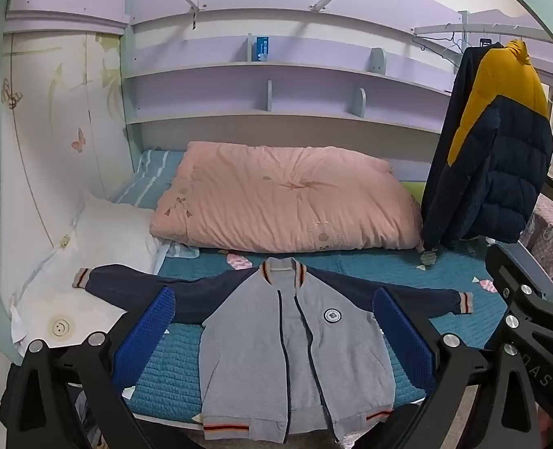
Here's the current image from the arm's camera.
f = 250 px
Which has more distance from the camera: the surface at <151, 81> or the pink quilt at <286, 199>?
A: the pink quilt at <286, 199> B: the surface at <151, 81>
B
The white pillow at <112, 231> and the teal bed cover at <169, 378>: which of them is farther from the lens?
A: the white pillow B: the teal bed cover
A
From the teal bed cover at <169, 378>, how far is the grey zip jacket at <294, 345>?
A: 24.6 cm B: 12.9 cm
A
How far off is the grey zip jacket at <294, 345> from whoever took this picture?
A: 205.8 cm B: 44.0 cm C: 445.3 cm D: 95.2 cm
B
Is the gap between the camera and the surface at <311, 111> smaller than 40 cm?
A: No B: Yes
A
Along the viewing direction, how far away is the surface at <211, 216>?
A: 58.8 cm B: 32.0 cm
A
dist the white pillow at <112, 231> to the pink quilt at <286, 199>?
A: 45.6 cm B: 96.4 cm C: 203.8 cm D: 21.6 cm
A
